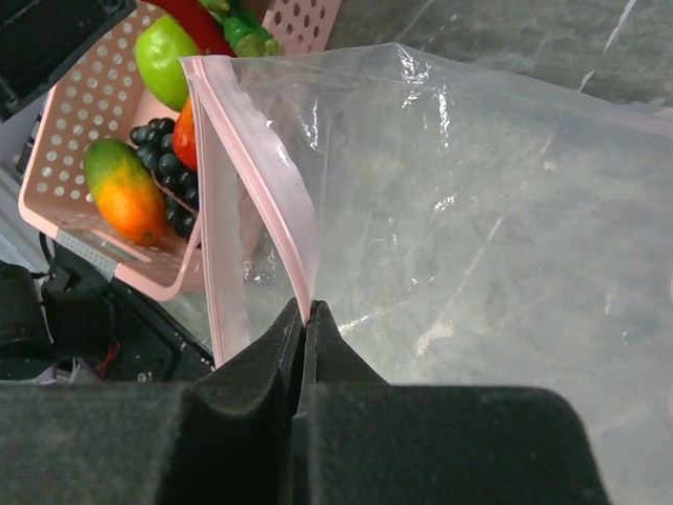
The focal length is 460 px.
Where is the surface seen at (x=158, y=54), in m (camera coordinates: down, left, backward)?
(-0.151, 0.136, -0.341)

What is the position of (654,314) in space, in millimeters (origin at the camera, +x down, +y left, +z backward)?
(35, -181, -261)

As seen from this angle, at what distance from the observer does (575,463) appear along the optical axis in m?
0.03

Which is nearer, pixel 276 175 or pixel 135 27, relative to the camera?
pixel 276 175

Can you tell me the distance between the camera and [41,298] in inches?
14.65

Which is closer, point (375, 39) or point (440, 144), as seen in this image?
point (440, 144)

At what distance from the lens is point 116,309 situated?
0.43 metres

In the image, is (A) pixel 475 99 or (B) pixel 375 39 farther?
(B) pixel 375 39

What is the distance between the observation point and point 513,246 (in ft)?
0.97

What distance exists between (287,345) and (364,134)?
26.6 centimetres

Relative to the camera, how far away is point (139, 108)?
450 millimetres

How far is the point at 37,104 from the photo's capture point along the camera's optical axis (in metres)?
0.57

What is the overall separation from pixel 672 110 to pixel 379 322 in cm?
22.0

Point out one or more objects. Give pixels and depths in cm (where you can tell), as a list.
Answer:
- green-orange mango [124,194]: 37.0 cm
- pink zipper [256,179]: 12.7 cm
- clear bag [503,210]

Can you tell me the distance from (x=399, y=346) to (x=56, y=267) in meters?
0.38

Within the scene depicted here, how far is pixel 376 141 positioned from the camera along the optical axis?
0.34 m

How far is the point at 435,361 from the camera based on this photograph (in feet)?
1.02

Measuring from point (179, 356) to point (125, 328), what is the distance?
0.07 m
